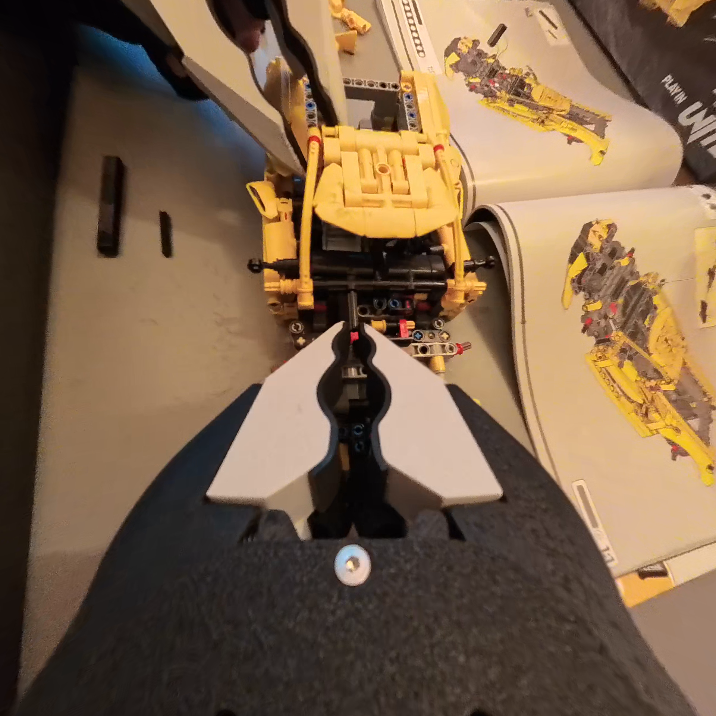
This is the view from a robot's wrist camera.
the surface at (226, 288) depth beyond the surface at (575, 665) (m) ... 0.15
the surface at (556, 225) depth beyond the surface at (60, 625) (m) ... 0.06
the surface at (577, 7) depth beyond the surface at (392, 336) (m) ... 0.16
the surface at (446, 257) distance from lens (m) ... 0.17
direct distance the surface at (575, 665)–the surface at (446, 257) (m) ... 0.16
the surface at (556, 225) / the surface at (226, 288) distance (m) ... 0.21
